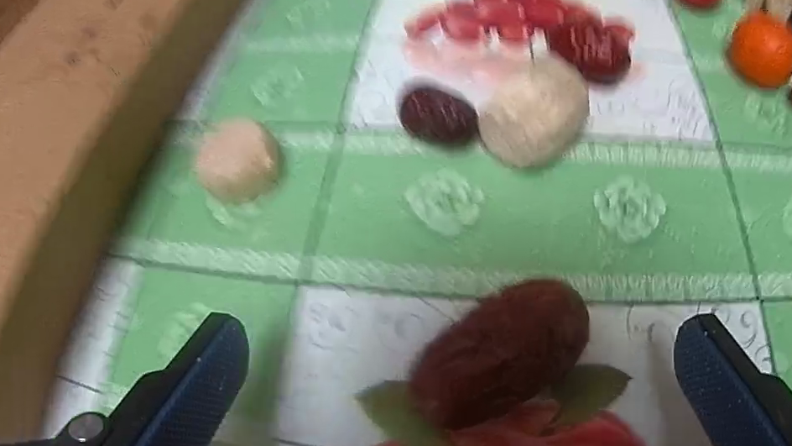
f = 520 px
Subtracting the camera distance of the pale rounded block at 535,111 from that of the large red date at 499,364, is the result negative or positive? negative
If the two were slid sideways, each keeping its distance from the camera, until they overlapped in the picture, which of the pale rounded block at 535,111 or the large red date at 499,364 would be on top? the large red date
